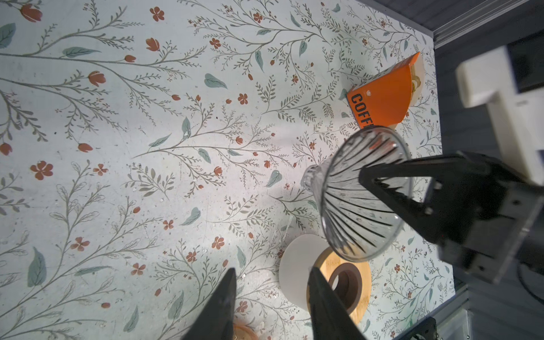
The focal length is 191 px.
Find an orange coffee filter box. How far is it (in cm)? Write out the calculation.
Position in the image: (382, 96)
Opposite edges: (380, 73), (404, 117)
Apparent size = √((404 − 380)² + (117 − 73)²) = 50 px
True size ≈ 8.2 cm
Distance = focal length × true size ÷ apparent size = 191 × 8.2 ÷ 50 = 31.3 cm
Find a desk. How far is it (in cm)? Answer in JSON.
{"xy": [118, 206], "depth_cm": 21.9}
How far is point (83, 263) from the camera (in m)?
0.203
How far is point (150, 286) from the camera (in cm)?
22.9
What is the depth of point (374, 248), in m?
0.175
